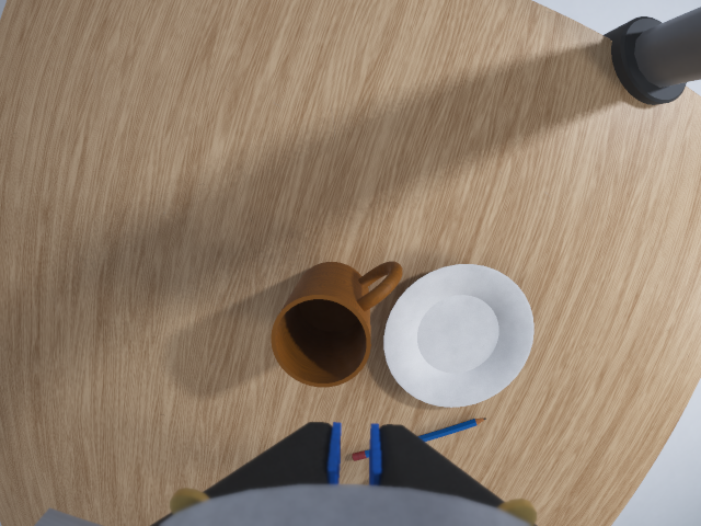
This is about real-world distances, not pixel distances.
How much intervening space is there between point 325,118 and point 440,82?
0.104 metres

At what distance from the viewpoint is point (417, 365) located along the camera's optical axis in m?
0.383

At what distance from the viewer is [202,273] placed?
14.98 inches

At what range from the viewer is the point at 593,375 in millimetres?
389

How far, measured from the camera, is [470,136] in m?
0.347

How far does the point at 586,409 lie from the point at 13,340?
2.238 ft

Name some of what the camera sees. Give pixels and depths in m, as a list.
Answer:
- pencil (431, 435): 0.400 m
- plate (459, 335): 0.380 m
- mug (328, 327): 0.382 m

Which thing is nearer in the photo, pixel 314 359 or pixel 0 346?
pixel 314 359

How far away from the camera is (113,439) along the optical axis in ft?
1.406

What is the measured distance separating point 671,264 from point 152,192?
20.90 inches

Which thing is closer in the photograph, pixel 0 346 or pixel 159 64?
pixel 159 64

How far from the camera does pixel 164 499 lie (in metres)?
0.444

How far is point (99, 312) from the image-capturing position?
39.4 centimetres

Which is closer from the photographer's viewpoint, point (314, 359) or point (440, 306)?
point (314, 359)

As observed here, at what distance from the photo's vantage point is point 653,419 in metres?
0.400

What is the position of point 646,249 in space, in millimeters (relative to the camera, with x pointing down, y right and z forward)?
(-14, 301, 360)

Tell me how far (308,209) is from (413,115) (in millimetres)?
122

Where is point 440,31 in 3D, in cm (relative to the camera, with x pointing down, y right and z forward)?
(-20.3, 7.7, 32.8)
